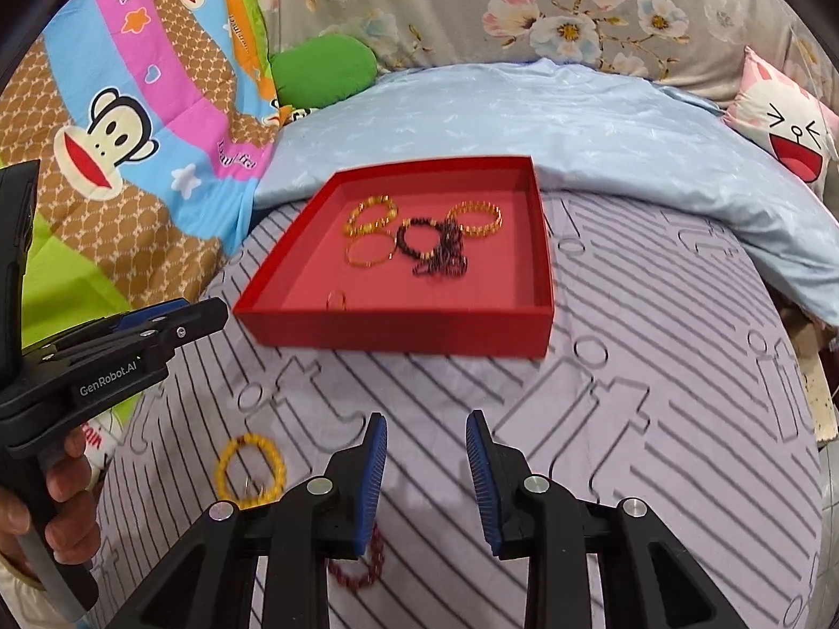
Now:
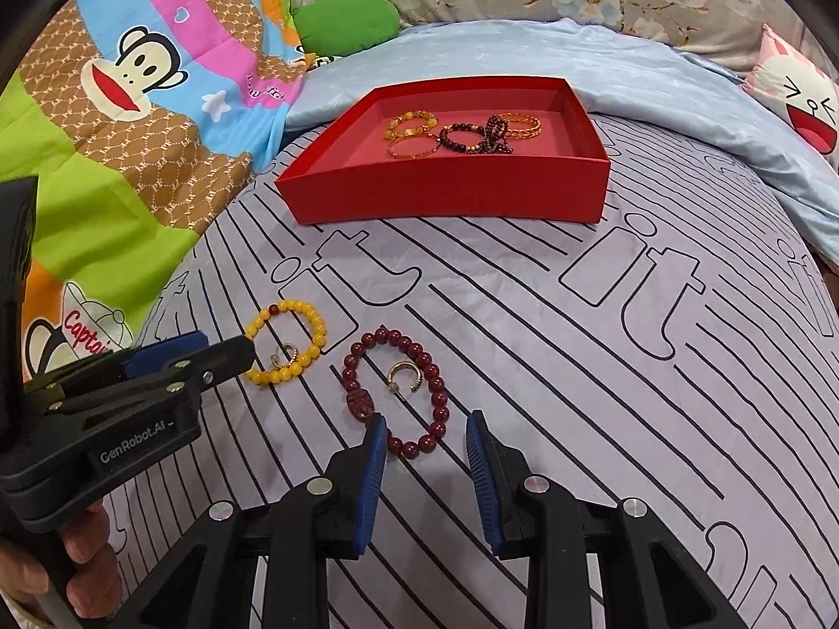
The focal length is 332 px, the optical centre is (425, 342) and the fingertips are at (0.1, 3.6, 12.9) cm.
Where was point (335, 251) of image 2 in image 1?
[292, 384]
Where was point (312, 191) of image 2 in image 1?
[266, 324]
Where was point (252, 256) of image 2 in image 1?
[222, 378]
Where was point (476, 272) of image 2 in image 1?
[415, 424]
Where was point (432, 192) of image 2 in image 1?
[376, 336]
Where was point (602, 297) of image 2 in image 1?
[533, 451]
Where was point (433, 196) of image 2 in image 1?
[378, 339]
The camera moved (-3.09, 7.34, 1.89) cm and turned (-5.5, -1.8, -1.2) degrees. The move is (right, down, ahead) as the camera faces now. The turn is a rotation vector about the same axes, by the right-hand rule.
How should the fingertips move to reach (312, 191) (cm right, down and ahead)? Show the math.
In image 1: (266, 324)
Lens distortion: too large to triangulate
Depth: about 22.0 cm
Right of the camera: about -8.5 cm
Down from the camera: about -11.3 cm
From the fingertips = (right, down, depth) - fingertips = (-8.5, -11.3, 22.0) - (0.1, 3.6, 12.9) = (-8.6, -14.9, 9.1) cm
Would closing now pinch that exact spot? no
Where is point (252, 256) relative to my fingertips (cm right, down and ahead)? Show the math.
In image 1: (222, 378)
Lens distortion: too large to triangulate
Depth: about 25.2 cm
Right of the camera: about -15.0 cm
Down from the camera: about -7.4 cm
From the fingertips = (right, down, depth) - fingertips = (-15.0, -7.4, 25.2) - (0.1, 3.6, 12.9) = (-15.1, -11.0, 12.3) cm
Would closing now pinch that exact spot? no
